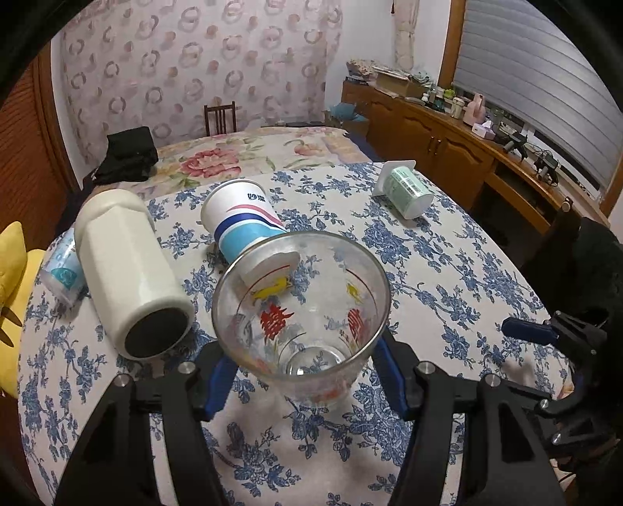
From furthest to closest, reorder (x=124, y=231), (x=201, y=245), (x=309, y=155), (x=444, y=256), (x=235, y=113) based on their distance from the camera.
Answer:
(x=235, y=113) → (x=309, y=155) → (x=444, y=256) → (x=201, y=245) → (x=124, y=231)

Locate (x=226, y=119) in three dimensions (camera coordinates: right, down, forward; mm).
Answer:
(-656, -1101, 1581)

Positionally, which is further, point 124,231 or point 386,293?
point 124,231

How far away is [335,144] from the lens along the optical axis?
107.7cm

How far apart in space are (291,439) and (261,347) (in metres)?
0.077

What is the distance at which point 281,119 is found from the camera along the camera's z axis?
1.762 meters

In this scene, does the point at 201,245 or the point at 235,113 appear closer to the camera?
the point at 201,245

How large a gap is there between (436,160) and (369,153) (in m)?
0.474

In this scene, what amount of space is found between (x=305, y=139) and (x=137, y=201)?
1072 millimetres

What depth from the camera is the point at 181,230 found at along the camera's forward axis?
0.806 ft

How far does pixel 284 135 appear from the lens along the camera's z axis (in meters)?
1.123

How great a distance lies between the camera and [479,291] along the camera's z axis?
0.220m

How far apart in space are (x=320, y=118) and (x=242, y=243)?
2.093 m

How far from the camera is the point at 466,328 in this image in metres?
0.188

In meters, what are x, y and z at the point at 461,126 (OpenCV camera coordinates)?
(0.873, -0.756, 1.010)

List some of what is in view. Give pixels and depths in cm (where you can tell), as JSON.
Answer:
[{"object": "white bottle", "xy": [129, 269], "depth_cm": 12.1}, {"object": "white-blue-pink paper cup", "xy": [241, 222], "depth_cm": 17.6}, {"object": "clear glass cup", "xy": [302, 315]}, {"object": "small blue-print cup", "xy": [62, 273]}, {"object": "green-labelled cup", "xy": [407, 189], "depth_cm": 26.4}]

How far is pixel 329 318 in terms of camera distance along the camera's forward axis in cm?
12.9

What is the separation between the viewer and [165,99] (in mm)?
1229
